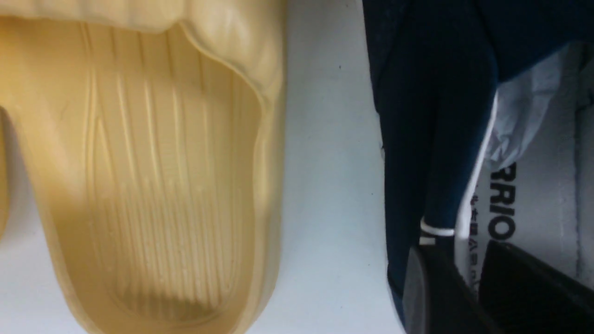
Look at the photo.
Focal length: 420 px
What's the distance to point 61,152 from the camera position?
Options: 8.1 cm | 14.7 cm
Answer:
14.7 cm
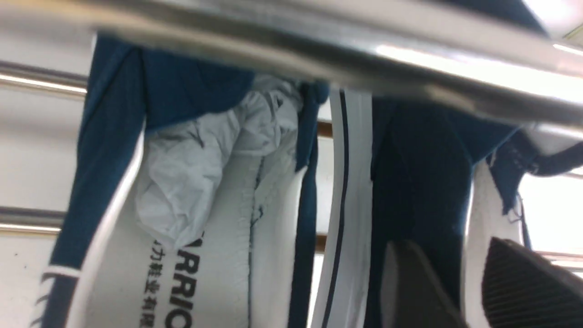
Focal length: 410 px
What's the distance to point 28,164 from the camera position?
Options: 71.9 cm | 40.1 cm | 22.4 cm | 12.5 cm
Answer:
22.4 cm
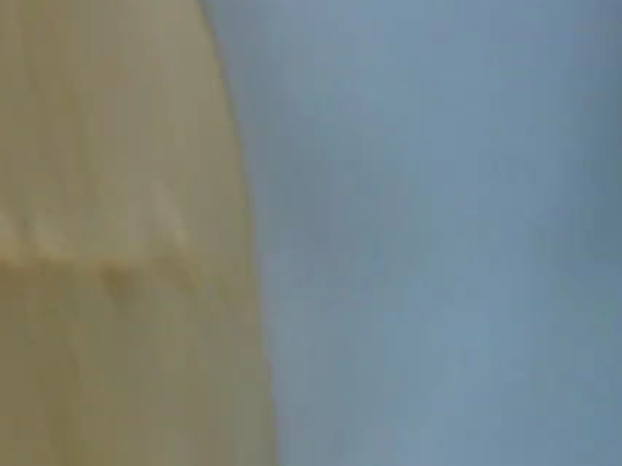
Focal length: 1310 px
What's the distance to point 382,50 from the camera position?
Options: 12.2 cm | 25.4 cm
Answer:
25.4 cm
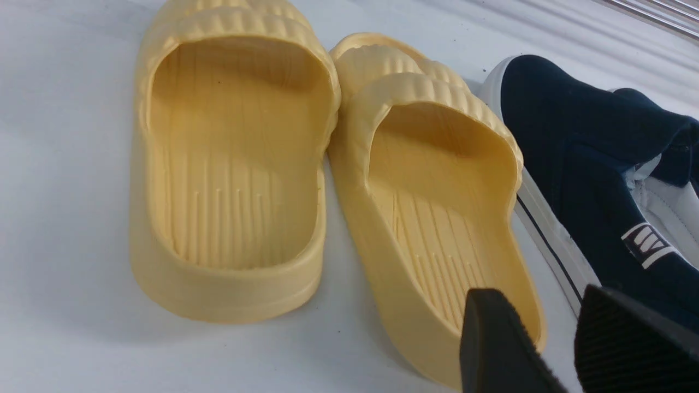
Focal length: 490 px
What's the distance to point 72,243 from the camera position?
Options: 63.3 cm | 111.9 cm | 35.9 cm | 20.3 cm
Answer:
20.3 cm
